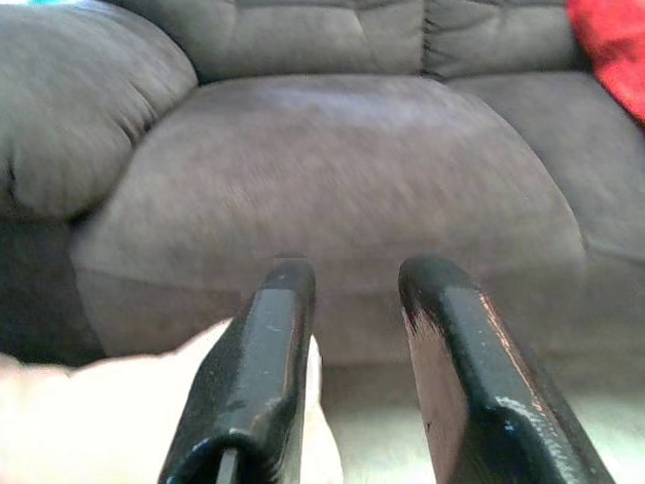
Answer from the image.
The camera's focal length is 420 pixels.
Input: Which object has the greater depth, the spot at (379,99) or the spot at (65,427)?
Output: The spot at (379,99)
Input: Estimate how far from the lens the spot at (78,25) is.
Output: 490 mm
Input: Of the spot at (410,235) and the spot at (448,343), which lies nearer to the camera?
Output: The spot at (448,343)
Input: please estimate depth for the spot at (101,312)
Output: 394 mm
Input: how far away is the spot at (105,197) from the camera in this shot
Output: 388 mm
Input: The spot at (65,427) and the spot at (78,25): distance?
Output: 446 mm
